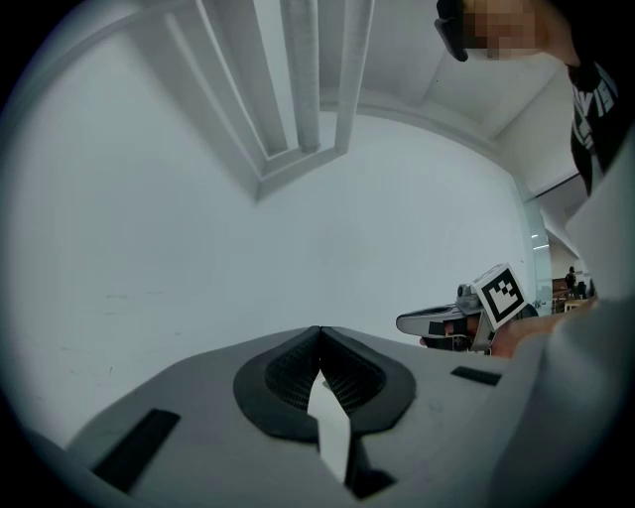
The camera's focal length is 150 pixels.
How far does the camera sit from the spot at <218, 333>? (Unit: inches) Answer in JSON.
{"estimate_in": 21.1}
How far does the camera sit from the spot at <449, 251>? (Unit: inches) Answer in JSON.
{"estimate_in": 29.0}
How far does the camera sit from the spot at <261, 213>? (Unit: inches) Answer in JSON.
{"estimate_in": 32.4}
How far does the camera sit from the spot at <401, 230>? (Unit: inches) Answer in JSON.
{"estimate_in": 30.3}
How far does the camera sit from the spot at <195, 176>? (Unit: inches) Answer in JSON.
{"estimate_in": 15.0}
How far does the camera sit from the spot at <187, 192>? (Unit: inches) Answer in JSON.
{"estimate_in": 14.2}
